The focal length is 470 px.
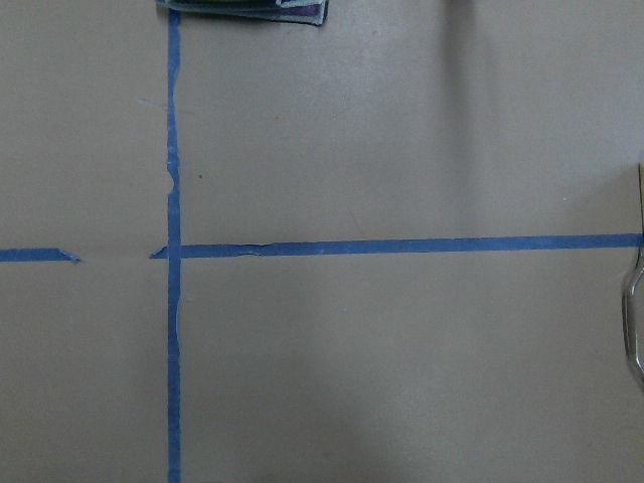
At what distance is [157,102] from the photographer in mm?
362

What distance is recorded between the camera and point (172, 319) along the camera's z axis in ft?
1.17

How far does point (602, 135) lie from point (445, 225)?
0.14 meters

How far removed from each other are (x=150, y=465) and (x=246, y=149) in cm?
25.1

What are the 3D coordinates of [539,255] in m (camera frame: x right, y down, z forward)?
(0.163, 0.011, 0.349)

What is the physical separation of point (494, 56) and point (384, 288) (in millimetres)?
196

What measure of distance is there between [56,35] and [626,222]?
46.3 centimetres

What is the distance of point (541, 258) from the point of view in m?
0.35

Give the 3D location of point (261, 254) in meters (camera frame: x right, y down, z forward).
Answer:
(-0.047, 0.011, 0.355)

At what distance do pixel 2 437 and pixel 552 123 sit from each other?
0.48 m

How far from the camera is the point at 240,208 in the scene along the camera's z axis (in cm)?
35.7

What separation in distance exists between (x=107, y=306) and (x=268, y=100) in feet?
0.66

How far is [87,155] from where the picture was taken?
0.36 m

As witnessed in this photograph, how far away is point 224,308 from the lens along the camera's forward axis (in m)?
0.35

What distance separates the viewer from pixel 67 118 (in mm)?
363

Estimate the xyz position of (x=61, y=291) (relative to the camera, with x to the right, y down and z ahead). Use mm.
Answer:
(-202, 40, 358)

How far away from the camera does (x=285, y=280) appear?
35.4 centimetres

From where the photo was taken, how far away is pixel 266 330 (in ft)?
1.16
